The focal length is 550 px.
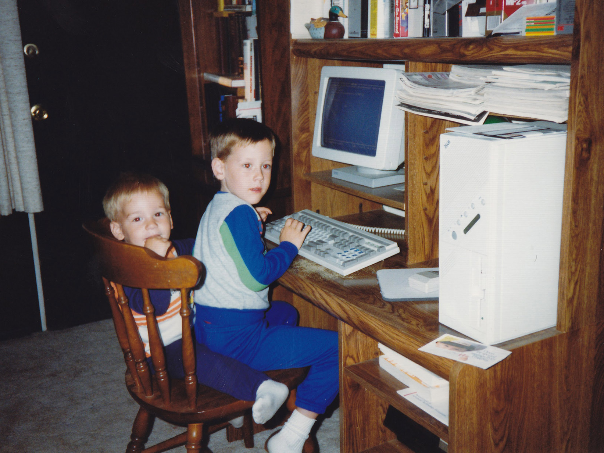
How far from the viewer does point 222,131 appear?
1.58 metres

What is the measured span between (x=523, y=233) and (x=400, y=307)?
0.35 meters

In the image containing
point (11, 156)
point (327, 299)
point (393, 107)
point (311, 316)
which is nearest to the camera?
point (327, 299)

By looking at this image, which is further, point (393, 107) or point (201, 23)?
point (201, 23)

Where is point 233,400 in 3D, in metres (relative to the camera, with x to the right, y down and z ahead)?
(-0.17, 0.43, 1.35)

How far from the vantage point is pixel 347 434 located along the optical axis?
1504 mm

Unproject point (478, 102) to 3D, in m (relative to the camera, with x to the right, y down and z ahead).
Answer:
(0.39, -0.27, 1.21)

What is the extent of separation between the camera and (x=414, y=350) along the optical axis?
3.62 ft

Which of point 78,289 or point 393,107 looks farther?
point 78,289

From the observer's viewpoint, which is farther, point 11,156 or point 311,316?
point 11,156

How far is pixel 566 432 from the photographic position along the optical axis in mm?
1158

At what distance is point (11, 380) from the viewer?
2.37 meters

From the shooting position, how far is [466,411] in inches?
39.4

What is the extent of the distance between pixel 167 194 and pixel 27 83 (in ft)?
4.26

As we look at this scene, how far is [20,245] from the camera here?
2687 millimetres

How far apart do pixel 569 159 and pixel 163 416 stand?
1.07 m

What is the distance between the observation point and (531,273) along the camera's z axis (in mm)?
1046

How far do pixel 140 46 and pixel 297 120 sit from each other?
1.17 metres

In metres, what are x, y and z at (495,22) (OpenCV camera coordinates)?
(0.45, -0.48, 1.29)

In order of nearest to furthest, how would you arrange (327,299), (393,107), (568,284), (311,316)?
(568,284), (327,299), (393,107), (311,316)

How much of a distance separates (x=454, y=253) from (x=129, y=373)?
0.92 metres

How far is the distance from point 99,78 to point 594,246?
7.53ft

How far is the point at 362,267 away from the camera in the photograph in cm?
147
